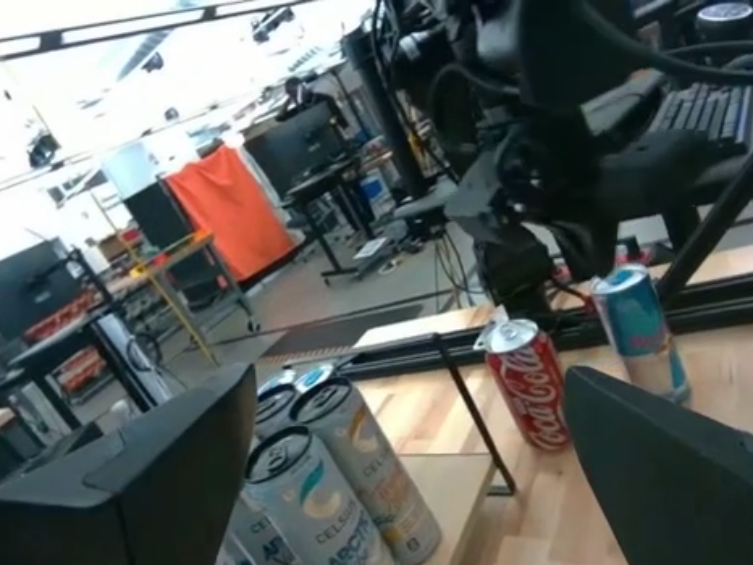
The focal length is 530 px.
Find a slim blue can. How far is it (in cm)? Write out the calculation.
Position in the image: (635, 323)
Endpoints: (612, 348), (668, 327)
Apparent size = sqrt((668 - 612)^2 + (348 - 327)^2) = 60 px
Real size: about 5.1 cm
Distance = focal length * real size / apparent size = 530 * 5.1 / 60 = 45.0 cm
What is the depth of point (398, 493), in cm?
39.9
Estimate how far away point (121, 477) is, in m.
0.061
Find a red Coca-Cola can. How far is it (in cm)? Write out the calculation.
Position in the image: (529, 380)
Endpoints: (504, 396), (560, 366)
Apparent size = sqrt((560 - 504)^2 + (396 - 366)^2) = 64 px
Real size: about 5.9 cm
Distance = focal length * real size / apparent size = 530 * 5.9 / 64 = 48.9 cm
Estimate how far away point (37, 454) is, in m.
2.662
